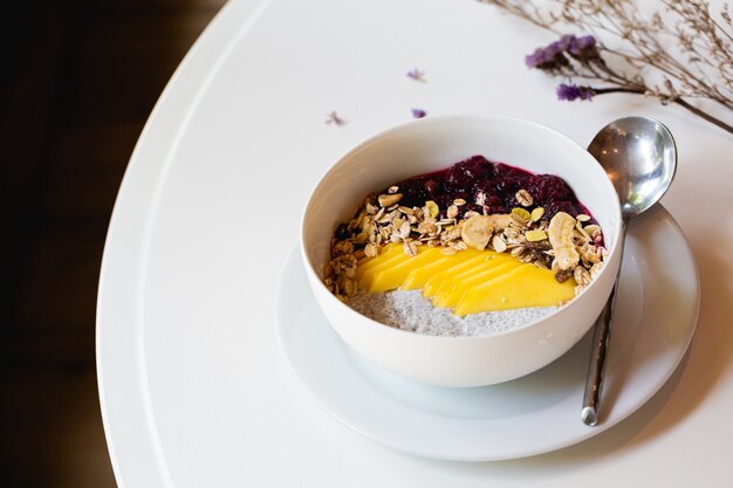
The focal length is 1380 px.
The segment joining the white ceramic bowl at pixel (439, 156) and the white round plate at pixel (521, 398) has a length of 13.8 centimetres.
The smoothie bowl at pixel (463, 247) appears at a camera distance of 63.8 centimetres.
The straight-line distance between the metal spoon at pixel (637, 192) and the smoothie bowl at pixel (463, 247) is 10.7 centimetres.
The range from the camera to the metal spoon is 68.8 centimetres.
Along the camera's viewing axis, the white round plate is 60.9 centimetres out.
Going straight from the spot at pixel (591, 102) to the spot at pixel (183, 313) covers 25.3 centimetres.
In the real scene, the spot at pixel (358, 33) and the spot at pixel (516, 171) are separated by 19.7 centimetres, point to point.
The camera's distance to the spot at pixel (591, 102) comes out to 76.1 centimetres.
